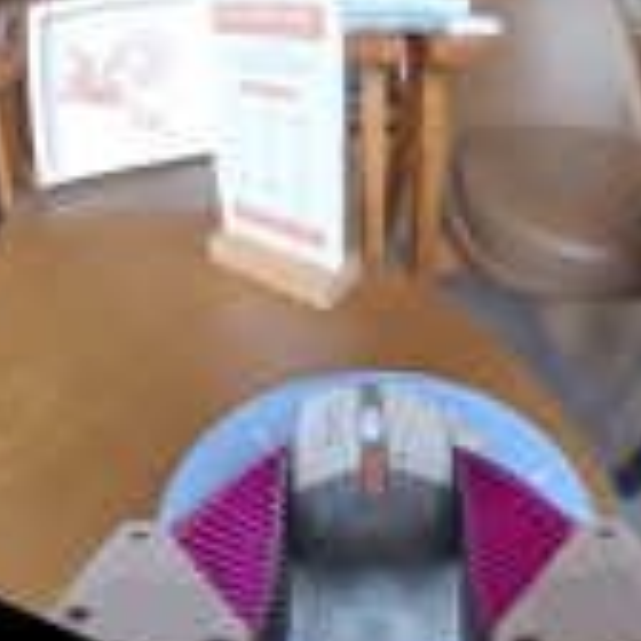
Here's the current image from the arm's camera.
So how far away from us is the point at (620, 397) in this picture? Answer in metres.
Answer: 0.916 m
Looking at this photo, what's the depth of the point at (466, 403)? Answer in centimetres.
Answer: 25.7 cm
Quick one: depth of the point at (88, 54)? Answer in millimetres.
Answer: 619 mm
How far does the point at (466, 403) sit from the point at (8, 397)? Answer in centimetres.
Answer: 27.3 cm
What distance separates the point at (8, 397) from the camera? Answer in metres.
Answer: 0.266 m
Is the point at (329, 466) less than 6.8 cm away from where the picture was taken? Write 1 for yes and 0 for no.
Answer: 0
